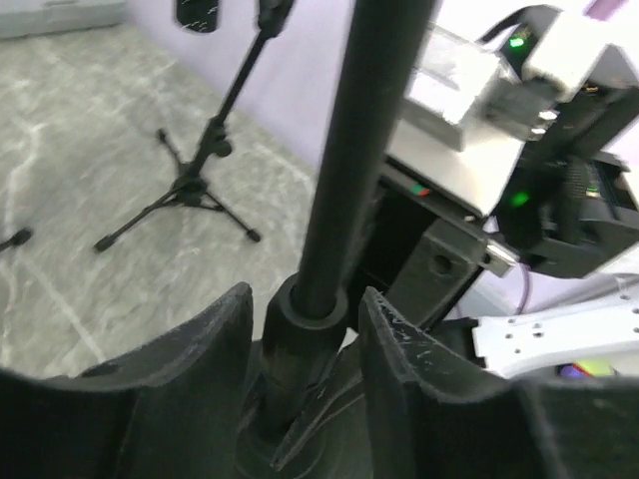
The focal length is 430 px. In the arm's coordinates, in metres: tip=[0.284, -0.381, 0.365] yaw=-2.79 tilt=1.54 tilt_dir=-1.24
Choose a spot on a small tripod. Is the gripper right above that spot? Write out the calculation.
Small tripod: pixel (192, 185)
Spot straight below the gripper: (125, 457)
Error right in the image ≈ -0.016 m (as if seen from straight overhead; perspective puts the point's pixel right of the landing spot)
Error up in the image ≈ 0.271 m
Image right, in the arm's axes = (cos(yaw), sin(yaw)) = (cos(-2.79), sin(-2.79)) = (-0.939, -0.344)
Image up, in the arm's axes = (-sin(yaw), cos(yaw)) = (0.344, -0.939)
Move = error right * image right + error up * image up = -0.016 * (-0.939, -0.344) + 0.271 * (0.344, -0.939) = (0.108, -0.249) m
Goal = tip + move = (0.284, -0.381) + (0.108, -0.249) = (0.392, -0.630) m
Length of the move = sqrt(0.108^2 + (-0.249)^2) = 0.271 m
Lined up (within 0.02 m)? 0.271 >= 0.02, so no
